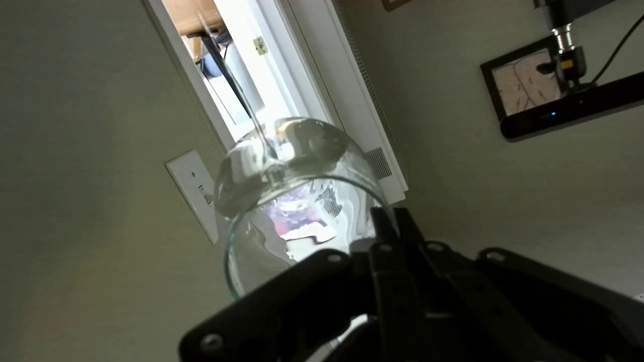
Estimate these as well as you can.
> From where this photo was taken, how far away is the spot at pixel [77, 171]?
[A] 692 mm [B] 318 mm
[B]
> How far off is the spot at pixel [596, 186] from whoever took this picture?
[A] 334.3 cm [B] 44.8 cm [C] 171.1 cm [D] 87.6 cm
[C]
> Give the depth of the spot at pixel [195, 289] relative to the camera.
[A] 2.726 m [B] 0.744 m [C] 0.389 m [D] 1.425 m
[C]
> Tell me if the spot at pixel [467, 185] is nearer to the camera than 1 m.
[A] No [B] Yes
[A]
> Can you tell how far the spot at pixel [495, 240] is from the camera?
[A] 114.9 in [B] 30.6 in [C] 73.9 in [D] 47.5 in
[C]
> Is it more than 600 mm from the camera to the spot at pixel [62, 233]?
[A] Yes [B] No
[B]
